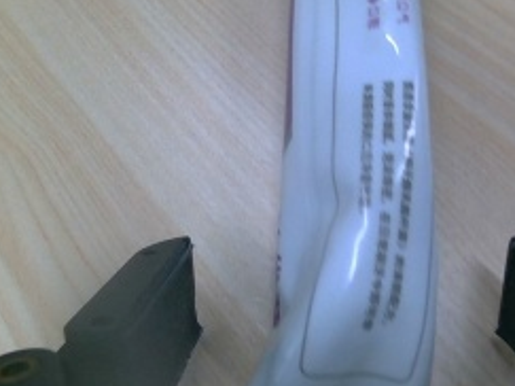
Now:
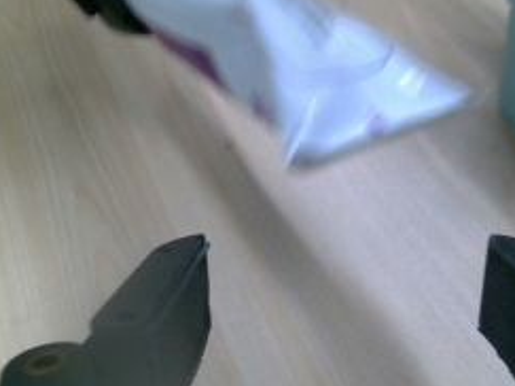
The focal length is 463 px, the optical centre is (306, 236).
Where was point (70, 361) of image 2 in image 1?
on the gripper
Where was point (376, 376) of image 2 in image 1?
[237, 45]
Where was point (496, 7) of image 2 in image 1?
out of view
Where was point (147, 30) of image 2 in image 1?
moved
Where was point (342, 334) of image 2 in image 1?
[189, 13]
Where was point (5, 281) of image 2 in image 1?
out of view
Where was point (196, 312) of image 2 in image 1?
on the gripper
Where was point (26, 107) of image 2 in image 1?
out of view
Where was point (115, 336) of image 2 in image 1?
on the gripper
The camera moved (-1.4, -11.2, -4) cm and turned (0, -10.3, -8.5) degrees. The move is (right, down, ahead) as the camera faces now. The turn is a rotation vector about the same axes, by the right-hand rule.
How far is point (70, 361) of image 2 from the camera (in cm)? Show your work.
In image 1: it moves with the camera, so can't triangulate
Depth ≈ 6.6 cm
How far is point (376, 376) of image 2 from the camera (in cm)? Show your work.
In image 1: (237, 45)
Lens distortion: small
With the camera's turn undone = (237, 45) rotated by (0, 10.3, 8.5) degrees = (349, 44)
Shift in y = 44 − 376 = -332 px
Pixels from centre = 44 − 236 = -192 px
Depth = (focal length × move down − pixels from centre × move ahead) ÷ shift = (463 × (-11.2) − (-192) × (-4)) ÷ (-332) = (-5185.6 − 768) ÷ (-332) = -5953.6 ÷ (-332) = 17.9 cm
